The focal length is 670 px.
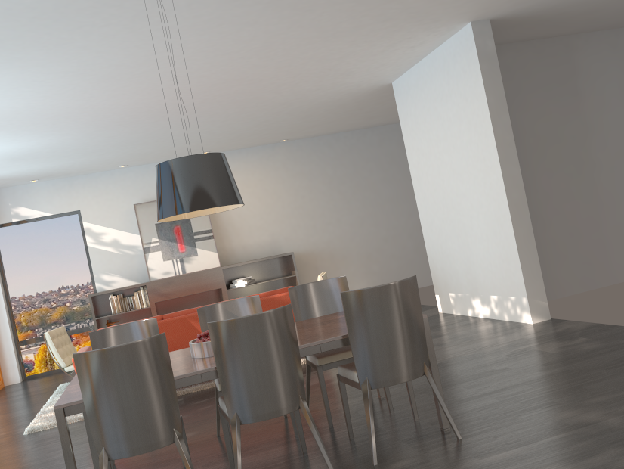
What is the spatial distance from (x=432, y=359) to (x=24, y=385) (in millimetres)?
8274

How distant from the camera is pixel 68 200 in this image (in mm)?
11241

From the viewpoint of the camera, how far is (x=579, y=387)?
4.33m

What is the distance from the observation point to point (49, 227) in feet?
36.8

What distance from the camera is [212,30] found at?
18.2ft

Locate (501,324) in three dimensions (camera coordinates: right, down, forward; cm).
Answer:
(203, 96, 718)

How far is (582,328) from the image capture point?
6.11m

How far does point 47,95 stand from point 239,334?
4.03 metres

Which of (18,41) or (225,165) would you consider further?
(18,41)

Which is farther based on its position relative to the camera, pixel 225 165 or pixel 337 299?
pixel 337 299

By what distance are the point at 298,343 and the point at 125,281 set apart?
8.09 meters

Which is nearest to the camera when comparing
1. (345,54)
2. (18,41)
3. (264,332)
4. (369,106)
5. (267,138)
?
(264,332)

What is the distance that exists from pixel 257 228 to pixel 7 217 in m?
4.12

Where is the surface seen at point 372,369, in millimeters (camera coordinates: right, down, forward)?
(342, 767, 3801)

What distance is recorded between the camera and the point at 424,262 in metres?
12.7

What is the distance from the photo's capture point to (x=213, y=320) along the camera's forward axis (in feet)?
16.5

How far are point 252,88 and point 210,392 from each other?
3.46m

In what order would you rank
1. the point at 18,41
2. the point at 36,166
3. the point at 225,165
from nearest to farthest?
the point at 225,165 < the point at 18,41 < the point at 36,166

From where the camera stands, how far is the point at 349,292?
148 inches

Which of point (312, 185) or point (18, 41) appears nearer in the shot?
point (18, 41)

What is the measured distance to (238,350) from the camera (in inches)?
140

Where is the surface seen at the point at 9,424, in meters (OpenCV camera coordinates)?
(-3.26, 2.05, 7.23)

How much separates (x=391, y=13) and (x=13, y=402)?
268 inches
